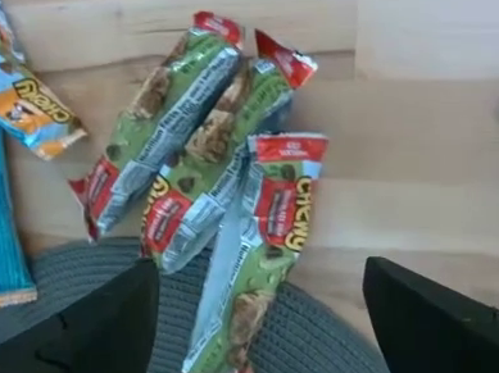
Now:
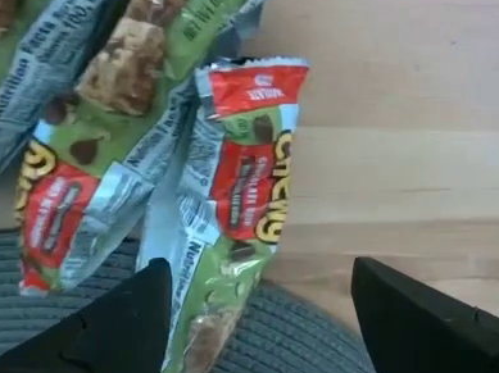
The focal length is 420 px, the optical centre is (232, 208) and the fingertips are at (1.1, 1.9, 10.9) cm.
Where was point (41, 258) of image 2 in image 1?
[152, 245]
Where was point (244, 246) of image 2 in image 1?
[276, 249]
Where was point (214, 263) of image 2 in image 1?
[256, 259]
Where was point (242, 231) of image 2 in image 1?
[275, 239]
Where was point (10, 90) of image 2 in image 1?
[151, 146]
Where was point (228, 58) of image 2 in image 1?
[270, 131]
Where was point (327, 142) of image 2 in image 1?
[343, 190]
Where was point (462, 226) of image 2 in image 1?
[446, 257]
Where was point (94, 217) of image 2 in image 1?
[186, 225]
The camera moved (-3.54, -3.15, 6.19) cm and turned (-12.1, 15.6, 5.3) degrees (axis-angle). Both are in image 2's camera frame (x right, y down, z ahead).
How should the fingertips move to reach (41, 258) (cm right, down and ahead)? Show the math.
In image 1: (152, 245)
Lens distortion: small
Corrected for the turn = (152, 245) rotated by (12.1, -15.6, -5.3) degrees = (23, 168)
Shift in y = 168 - 258 = -90 px
Pixels from centre = 168 - 208 = -40 px
Depth = (focal length × move down - pixels from centre × move ahead) / shift = (420 × (-3.15) - (-40) × 6.19) / (-90) = (-1323 - (-247.6)) / (-90) = -1075.4 / (-90) = 11.9 cm
Right of the camera = (x - centre x) × depth / focal length = (41 - 232) × 11.9 / 420 = -5.4 cm
Down from the camera = (y - centre y) × depth / focal length = (258 - 208) × 11.9 / 420 = 1.4 cm
From the fingertips = (right, down, depth) - fingertips = (-5.4, 1.4, 11.9) - (1.1, 1.9, 10.9) = (-6.5, -0.5, 1.0) cm
Between the fingers? no
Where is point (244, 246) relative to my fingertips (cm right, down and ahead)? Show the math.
In image 1: (276, 249)
Lens distortion: small
Corrected for the turn = (276, 249) rotated by (12.1, -15.6, -5.3) degrees = (160, 161)
Shift in y = 161 - 246 = -85 px
Pixels from centre = 161 - 208 = -47 px
Depth = (focal length × move down - pixels from centre × move ahead) / shift = (420 × (-3.15) - (-47) × 6.19) / (-85) = (-1323 - (-290.93)) / (-85) = -1032.07 / (-85) = 12.1 cm
Right of the camera = (x - centre x) × depth / focal length = (244 - 232) × 12.1 / 420 = 0.3 cm
Down from the camera = (y - centre y) × depth / focal length = (246 - 208) × 12.1 / 420 = 1.1 cm
From the fingertips = (right, down, depth) - fingertips = (0.3, 1.1, 12.1) - (1.1, 1.9, 10.9) = (-0.8, -0.8, 1.2) cm
Between the fingers? maybe
